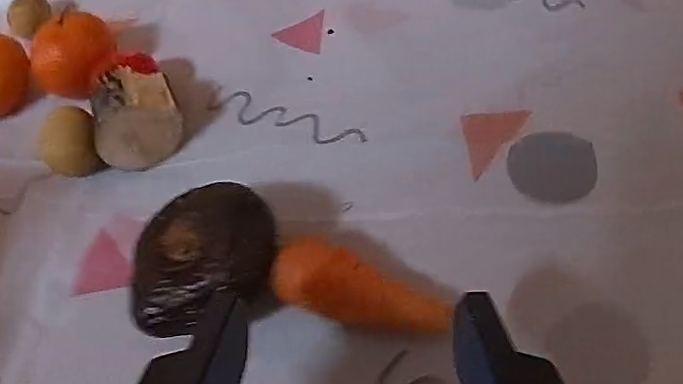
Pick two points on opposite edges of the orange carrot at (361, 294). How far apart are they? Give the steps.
Physical span ≈ 1.7 cm
Edge pixels: (349, 325), (372, 267)
Span in pixels = √((372 − 349)² + (325 − 267)²) = 62 px
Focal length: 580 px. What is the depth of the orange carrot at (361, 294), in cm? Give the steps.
Depth = focal length × physical span / span in pixels = 580 × 1.7 / 62 = 15.9 cm
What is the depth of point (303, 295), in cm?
15.1
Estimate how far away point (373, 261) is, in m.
0.171
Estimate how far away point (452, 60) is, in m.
0.222
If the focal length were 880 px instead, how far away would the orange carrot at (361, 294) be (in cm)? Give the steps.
Depth = focal length × physical span / span in pixels = 880 × 1.7 / 62 = 24.1 cm
